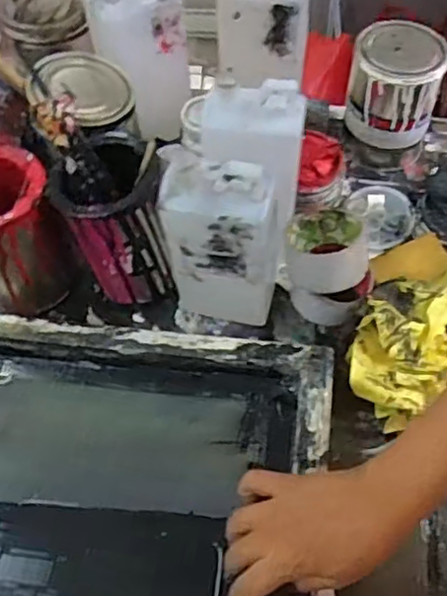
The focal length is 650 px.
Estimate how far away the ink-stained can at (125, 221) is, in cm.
66.0
